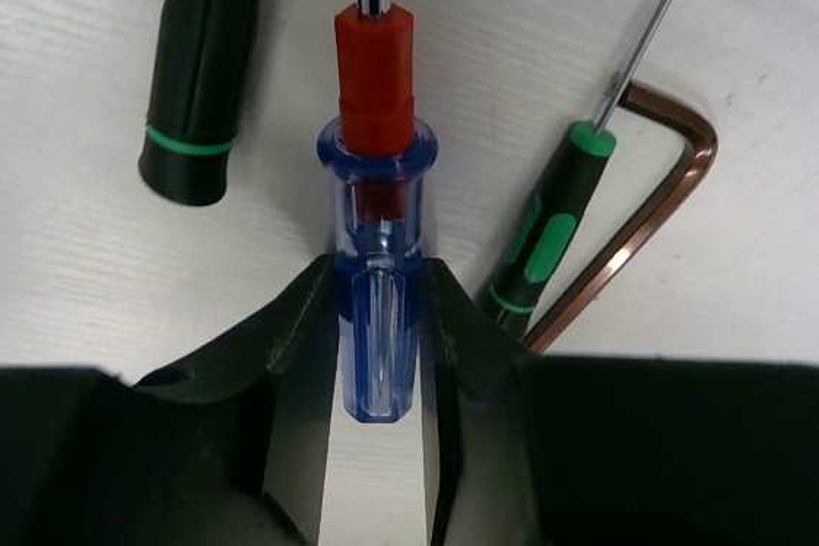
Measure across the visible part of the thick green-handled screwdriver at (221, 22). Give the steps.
Physical span ≈ 1.5 cm
Edge pixels: (163, 13), (255, 28)
Span in the image = sqrt((255 - 163)^2 + (28 - 13)^2) = 93 px
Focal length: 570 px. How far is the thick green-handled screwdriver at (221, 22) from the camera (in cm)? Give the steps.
Depth = focal length * physical span / span in the image = 570 * 1.5 / 93 = 9.2 cm
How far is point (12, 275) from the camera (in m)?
0.139
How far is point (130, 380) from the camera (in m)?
0.169
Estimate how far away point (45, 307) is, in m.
0.147
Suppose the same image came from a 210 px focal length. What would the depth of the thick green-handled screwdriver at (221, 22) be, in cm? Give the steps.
Depth = focal length * physical span / span in the image = 210 * 1.5 / 93 = 3.4 cm
